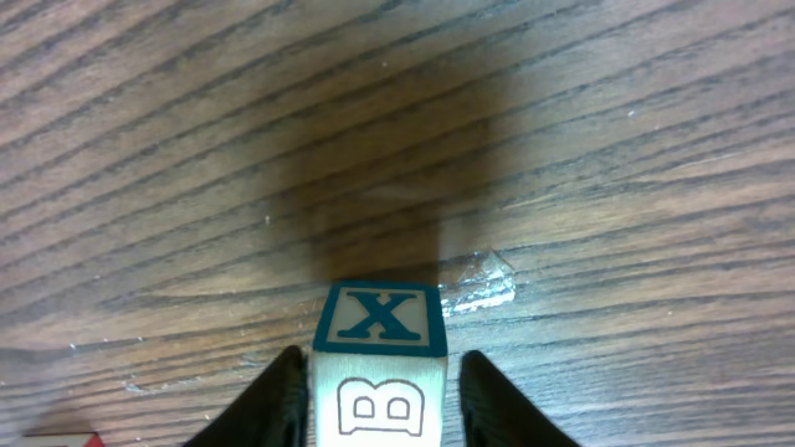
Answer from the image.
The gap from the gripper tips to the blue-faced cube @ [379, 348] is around 1.5 centimeters.
